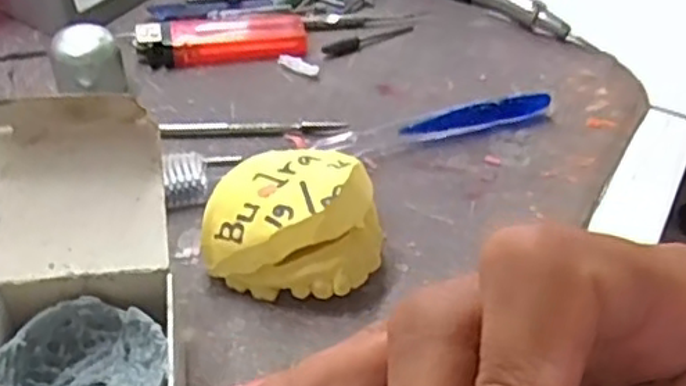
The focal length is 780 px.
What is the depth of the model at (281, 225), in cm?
27.7
